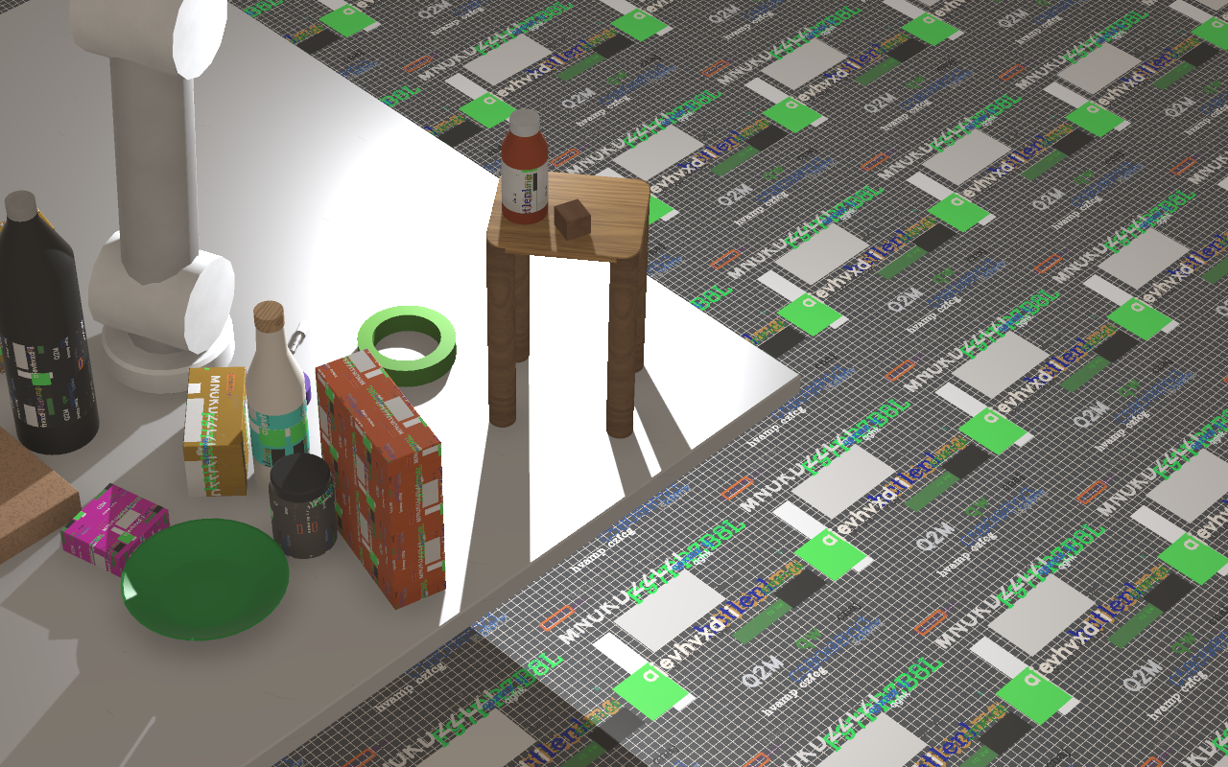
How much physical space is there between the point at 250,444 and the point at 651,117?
169.2 cm

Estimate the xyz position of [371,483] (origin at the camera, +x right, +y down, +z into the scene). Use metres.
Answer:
(-0.236, 0.098, 2.582)

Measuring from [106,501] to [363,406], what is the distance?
328 mm

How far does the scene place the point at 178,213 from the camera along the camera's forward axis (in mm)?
2775

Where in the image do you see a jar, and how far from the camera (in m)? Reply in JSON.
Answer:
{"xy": [302, 505], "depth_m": 2.651}

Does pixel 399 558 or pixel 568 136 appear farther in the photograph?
pixel 568 136

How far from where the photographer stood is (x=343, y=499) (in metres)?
2.680

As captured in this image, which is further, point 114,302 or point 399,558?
point 114,302

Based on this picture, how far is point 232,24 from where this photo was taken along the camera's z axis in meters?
3.395

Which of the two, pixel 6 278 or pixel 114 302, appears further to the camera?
pixel 114 302

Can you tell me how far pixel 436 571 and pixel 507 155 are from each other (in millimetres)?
424

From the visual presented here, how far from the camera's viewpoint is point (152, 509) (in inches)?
106.81

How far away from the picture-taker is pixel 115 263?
2.833 metres

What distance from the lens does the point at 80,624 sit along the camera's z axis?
8.646ft

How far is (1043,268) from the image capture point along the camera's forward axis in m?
4.114

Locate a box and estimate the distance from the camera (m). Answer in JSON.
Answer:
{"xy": [216, 432], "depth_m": 2.735}

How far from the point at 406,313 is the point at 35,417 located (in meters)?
0.429

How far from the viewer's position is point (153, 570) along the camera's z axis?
267.6 centimetres

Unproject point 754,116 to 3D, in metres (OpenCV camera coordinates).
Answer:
(0.232, -0.442, 4.388)
